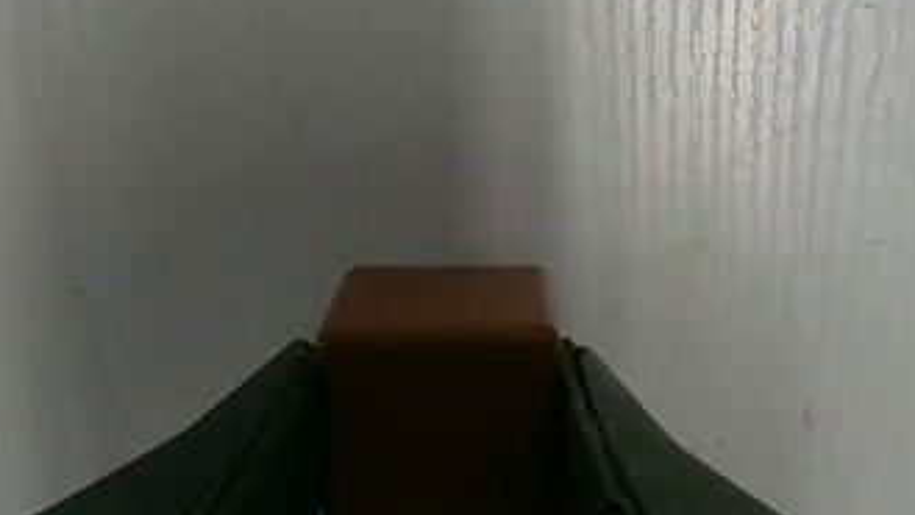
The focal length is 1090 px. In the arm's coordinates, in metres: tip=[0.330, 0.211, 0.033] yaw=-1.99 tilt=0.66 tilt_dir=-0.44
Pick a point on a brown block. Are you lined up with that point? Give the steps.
Brown block: pixel (440, 357)
Going straight down, the gripper lands at: (441, 369)
Offset right in the picture ≈ 0.001 m
Offset up in the picture ≈ 0.007 m
Picture right, in the arm's axes = (cos(yaw), sin(yaw)) = (cos(-1.99), sin(-1.99)) = (-0.407, -0.913)
Picture up, in the arm's axes = (-sin(yaw), cos(yaw)) = (0.913, -0.407)
Move = offset right × picture right + offset up × picture up = 0.001 × (-0.407, -0.913) + 0.007 × (0.913, -0.407) = (0.006, -0.004) m
New position = tip + move = (0.330, 0.211) + (0.006, -0.004) = (0.336, 0.207) m
Length of the move = √(0.006² + (-0.004)²) = 0.007 m
Lined up (within 0.02 m)? 0.007 < 0.02, so yes
